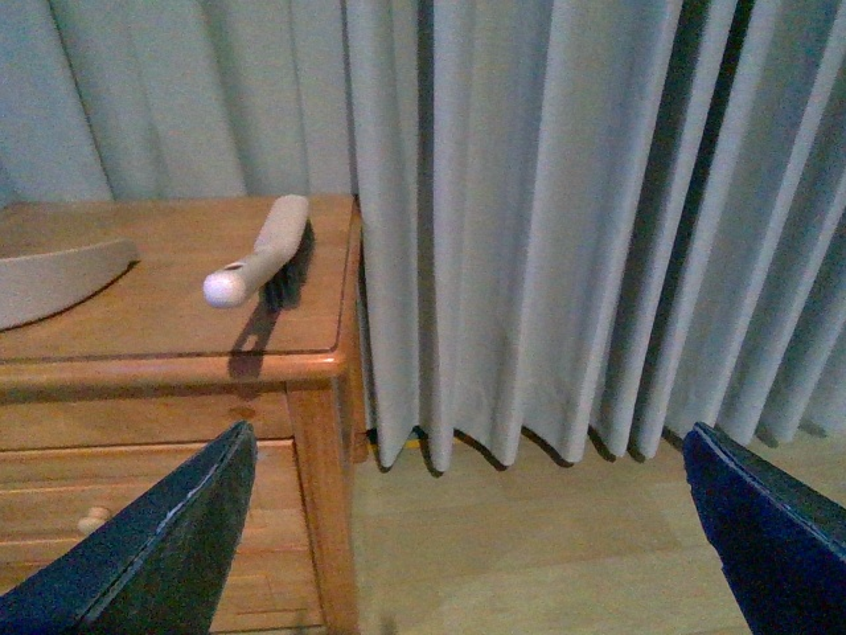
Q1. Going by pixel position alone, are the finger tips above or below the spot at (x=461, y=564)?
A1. Above

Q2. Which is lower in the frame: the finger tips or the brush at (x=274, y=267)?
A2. The finger tips

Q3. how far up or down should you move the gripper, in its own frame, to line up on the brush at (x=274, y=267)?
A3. Down: 3.7in

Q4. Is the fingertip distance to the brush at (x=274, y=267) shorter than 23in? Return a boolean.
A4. True

